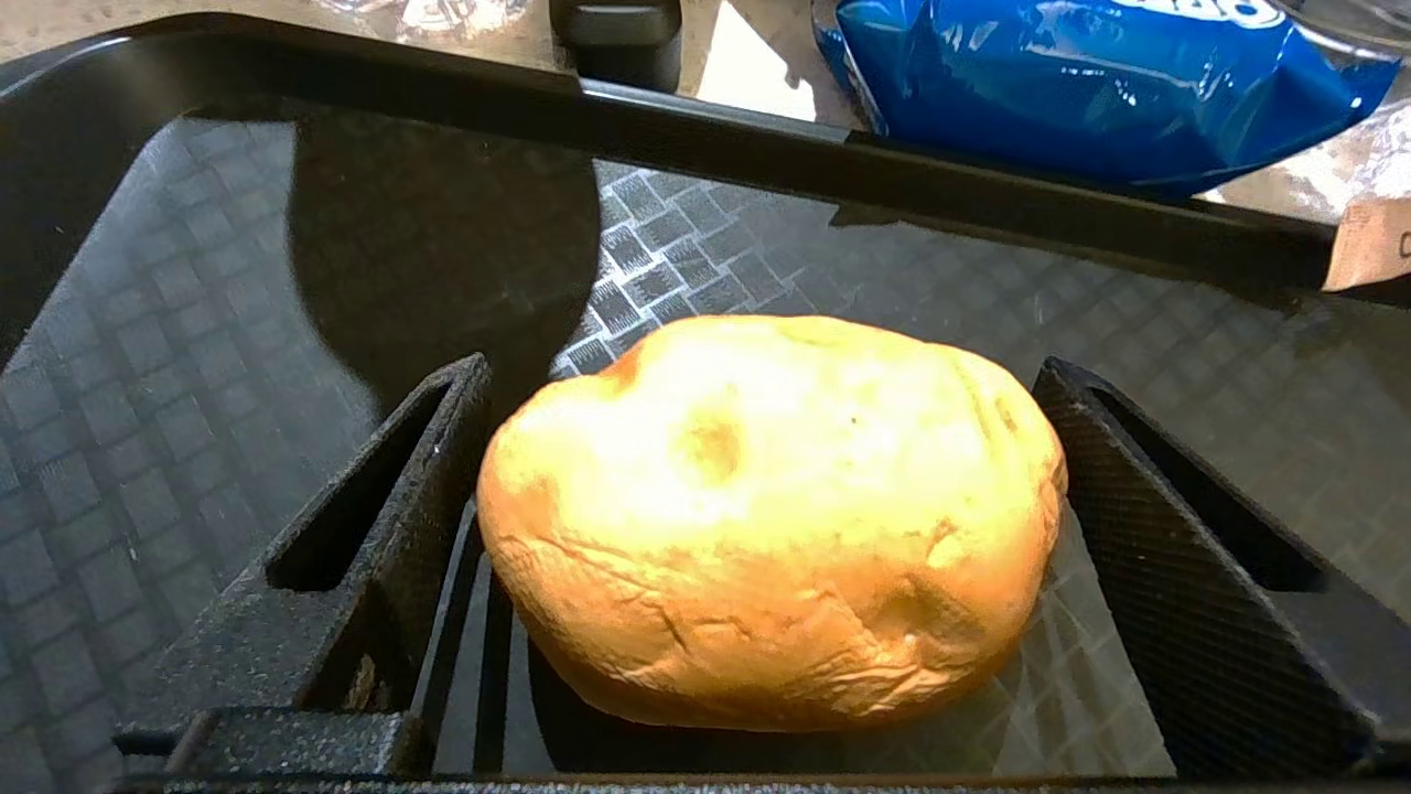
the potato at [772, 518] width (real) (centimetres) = 7
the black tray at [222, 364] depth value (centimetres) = 14
